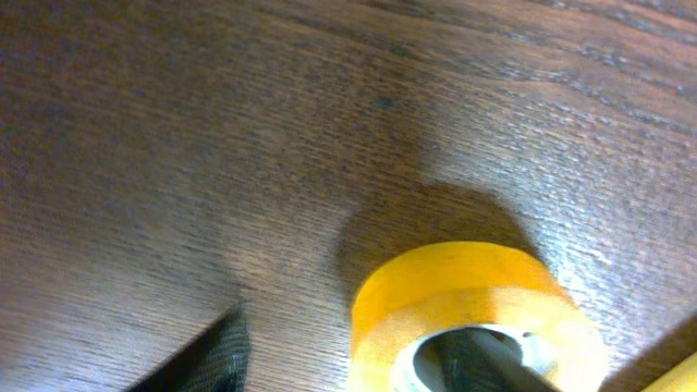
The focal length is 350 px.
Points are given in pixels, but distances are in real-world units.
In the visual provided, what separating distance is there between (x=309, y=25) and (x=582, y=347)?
0.288 feet

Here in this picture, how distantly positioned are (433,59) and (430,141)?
1.7cm

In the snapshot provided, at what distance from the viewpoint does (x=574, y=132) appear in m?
0.075

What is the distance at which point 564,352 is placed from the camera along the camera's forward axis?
75mm

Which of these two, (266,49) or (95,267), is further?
(95,267)

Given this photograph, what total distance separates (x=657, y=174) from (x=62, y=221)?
143mm

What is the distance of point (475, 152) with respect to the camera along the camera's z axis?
0.078 meters

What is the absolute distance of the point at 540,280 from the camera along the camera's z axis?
0.246 feet

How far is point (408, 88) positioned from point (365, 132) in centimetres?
1.3

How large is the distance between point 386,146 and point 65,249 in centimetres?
8.8

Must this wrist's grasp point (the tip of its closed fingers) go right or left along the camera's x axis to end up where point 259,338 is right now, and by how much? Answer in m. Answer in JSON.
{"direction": "left", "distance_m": 0.024}

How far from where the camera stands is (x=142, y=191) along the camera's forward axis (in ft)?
0.279

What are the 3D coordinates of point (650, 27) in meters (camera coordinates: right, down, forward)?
(0.058, -0.032, 0.067)

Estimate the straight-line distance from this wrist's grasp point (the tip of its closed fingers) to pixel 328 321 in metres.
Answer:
0.006

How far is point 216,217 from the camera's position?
8.7 cm

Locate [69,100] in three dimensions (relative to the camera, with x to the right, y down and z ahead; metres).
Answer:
(-0.061, -0.021, 0.078)

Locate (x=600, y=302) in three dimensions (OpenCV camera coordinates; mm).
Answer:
(67, 28, 92)

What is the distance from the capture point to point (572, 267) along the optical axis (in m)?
0.088

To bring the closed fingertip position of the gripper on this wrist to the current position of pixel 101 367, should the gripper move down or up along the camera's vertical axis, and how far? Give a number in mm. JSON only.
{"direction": "down", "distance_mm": 19}

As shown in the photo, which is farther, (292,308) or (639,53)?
(292,308)

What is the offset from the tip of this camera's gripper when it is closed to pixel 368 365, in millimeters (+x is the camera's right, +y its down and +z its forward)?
(5, 3, -17)

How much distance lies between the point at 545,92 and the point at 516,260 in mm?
37

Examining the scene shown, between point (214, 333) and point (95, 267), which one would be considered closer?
point (214, 333)

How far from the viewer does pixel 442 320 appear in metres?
0.072

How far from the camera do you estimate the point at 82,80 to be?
0.249 ft
